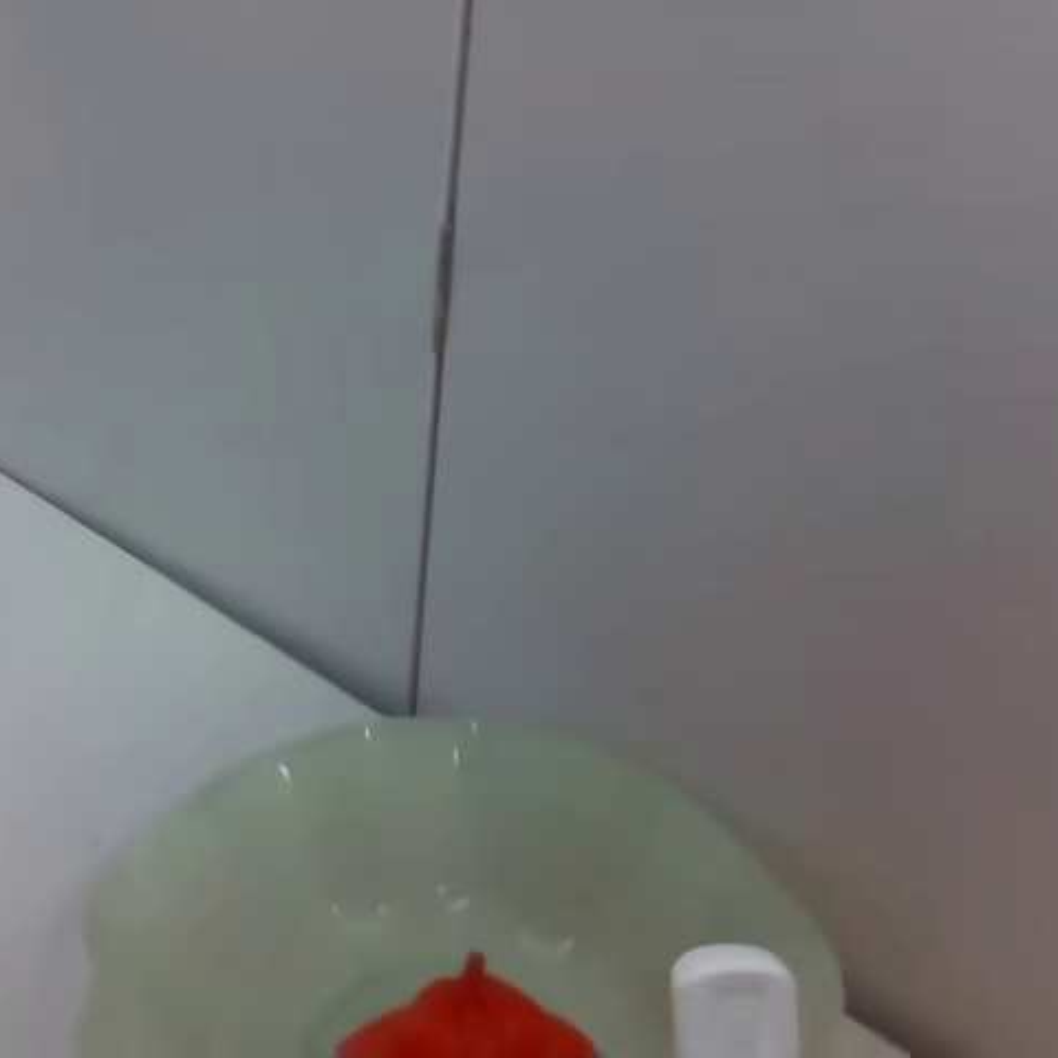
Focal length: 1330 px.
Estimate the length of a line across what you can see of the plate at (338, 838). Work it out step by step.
Physical span ≈ 20.6 cm
Edges: (98, 889), (781, 889)
Apparent span = 781 - 98 = 683 px
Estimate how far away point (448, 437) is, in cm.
47.3
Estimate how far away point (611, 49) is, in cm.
37.2
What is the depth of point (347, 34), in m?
0.433
